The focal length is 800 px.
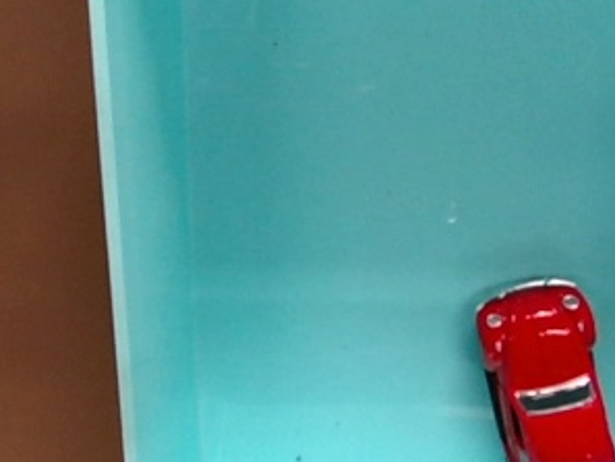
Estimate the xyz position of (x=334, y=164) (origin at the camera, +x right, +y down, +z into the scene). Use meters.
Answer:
(0.011, -0.028, 0.337)

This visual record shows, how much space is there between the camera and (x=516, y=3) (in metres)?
0.315

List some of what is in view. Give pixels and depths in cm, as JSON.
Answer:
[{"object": "blue box", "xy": [189, 214], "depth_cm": 34.4}, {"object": "red beetle toy", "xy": [545, 390], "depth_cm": 33.6}]

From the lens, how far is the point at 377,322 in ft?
1.184

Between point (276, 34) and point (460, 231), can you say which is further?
point (460, 231)

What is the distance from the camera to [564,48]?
1.054ft

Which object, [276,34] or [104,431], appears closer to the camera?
[276,34]

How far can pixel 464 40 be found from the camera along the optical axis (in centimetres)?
32.0

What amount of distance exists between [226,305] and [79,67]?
0.398 feet

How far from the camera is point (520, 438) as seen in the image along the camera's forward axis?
340 mm

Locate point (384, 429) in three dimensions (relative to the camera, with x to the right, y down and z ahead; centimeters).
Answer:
(3.5, 9.3, 37.9)

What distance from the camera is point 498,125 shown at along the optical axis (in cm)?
33.2

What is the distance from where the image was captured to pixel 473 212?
0.344 meters

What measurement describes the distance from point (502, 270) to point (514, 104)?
2.81 inches

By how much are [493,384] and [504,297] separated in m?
0.039

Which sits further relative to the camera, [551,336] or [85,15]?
[551,336]

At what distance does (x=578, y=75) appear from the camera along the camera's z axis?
0.325 m

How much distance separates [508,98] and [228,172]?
11.7 centimetres
